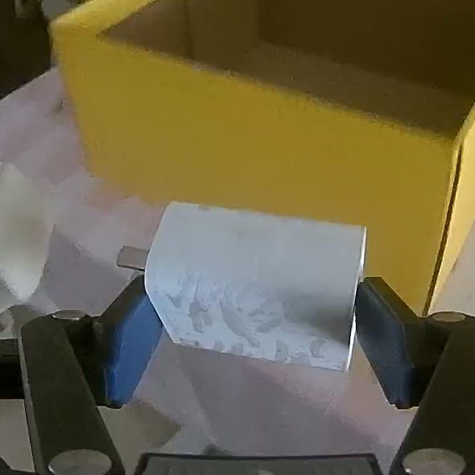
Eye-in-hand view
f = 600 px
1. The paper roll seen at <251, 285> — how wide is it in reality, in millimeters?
45 mm
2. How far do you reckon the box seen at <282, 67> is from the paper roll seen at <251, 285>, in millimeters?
388 mm
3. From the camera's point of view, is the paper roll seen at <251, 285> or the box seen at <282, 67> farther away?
the box
